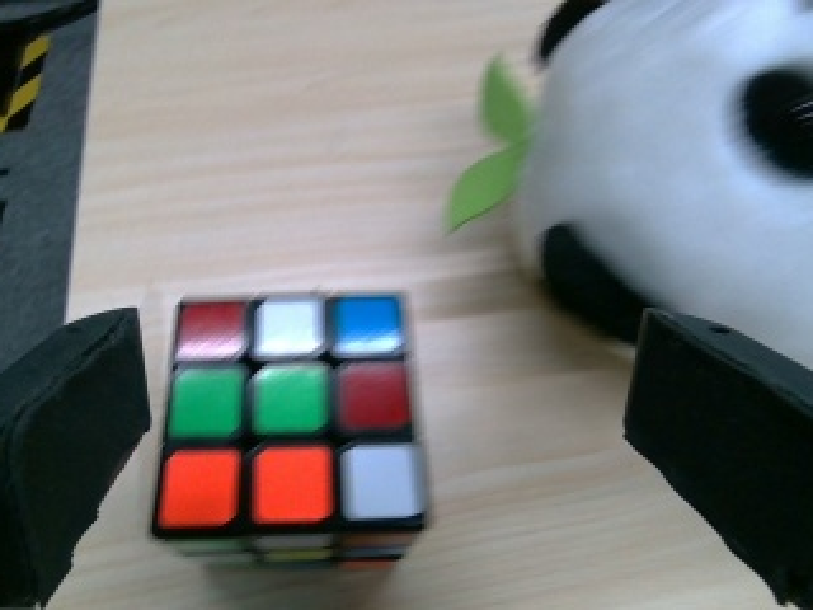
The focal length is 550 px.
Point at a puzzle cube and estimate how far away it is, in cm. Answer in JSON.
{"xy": [293, 476], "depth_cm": 11.3}
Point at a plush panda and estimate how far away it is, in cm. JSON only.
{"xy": [697, 207], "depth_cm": 12.8}
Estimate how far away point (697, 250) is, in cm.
12.9
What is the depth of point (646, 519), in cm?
16.2
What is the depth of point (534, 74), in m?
0.272
